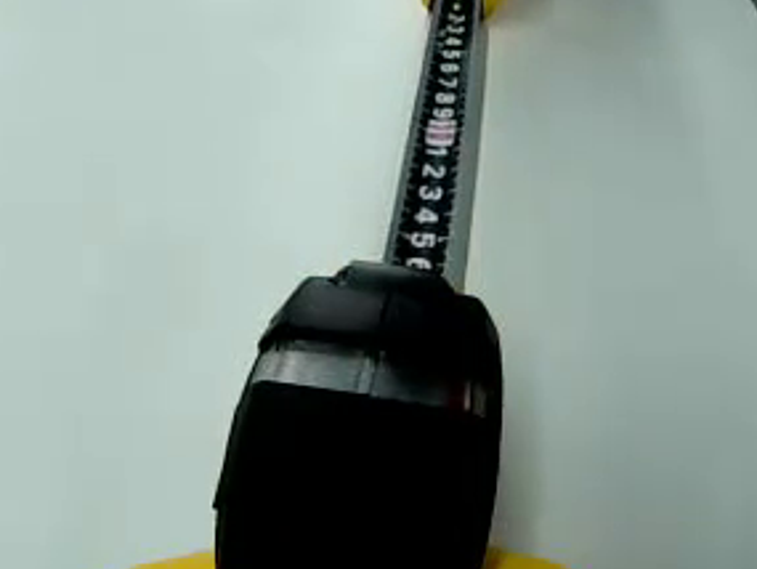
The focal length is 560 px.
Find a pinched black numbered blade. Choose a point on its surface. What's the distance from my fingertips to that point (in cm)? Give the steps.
Where the fingertips would meet: at (384, 561), depth ≈ 11.6 cm
Pinched black numbered blade: at (442, 160), depth ≈ 21.0 cm
Ahead = object depth - fingertip depth = 21.0 - 11.6 = 9.4 cm
Right of the fingertips ≈ 2.5 cm
Down from the fingertips ≈ -11.1 cm
Straight-line distance = sqrt(ahead^2 + right^2 + down^2) = sqrt(9.4^2 + 2.5^2 + (-11.1)^2) = 14.8 cm
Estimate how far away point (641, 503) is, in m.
0.15
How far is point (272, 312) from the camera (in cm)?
19.1
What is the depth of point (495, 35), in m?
0.26
